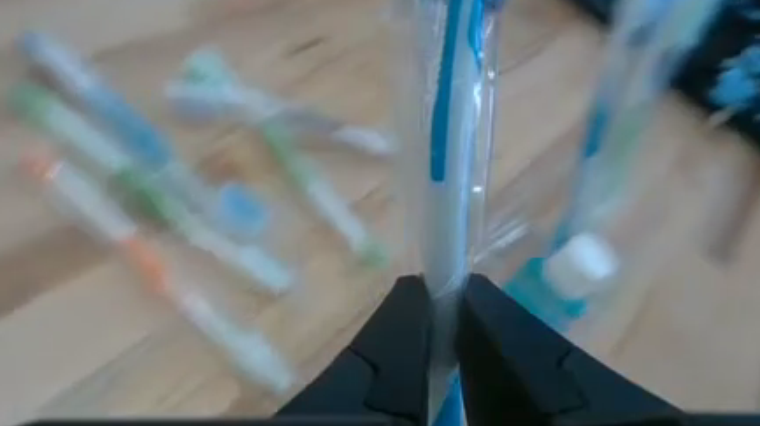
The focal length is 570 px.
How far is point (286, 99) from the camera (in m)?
0.389
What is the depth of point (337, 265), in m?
0.322
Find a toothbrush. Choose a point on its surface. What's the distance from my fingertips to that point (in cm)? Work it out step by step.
Where the fingertips would meet: pixel (445, 299), depth: about 11.0 cm
Toothbrush: pixel (79, 197), depth: about 29.0 cm
Ahead = object depth - fingertip depth = 29.0 - 11.0 = 18.0 cm
Right of the fingertips: about -17.1 cm
Down from the fingertips: about -2.1 cm
Total distance = sqrt(ahead^2 + right^2 + down^2) = sqrt(18.0^2 + (-17.1)^2 + (-2.1)^2) = 24.9 cm
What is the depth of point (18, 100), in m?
0.312
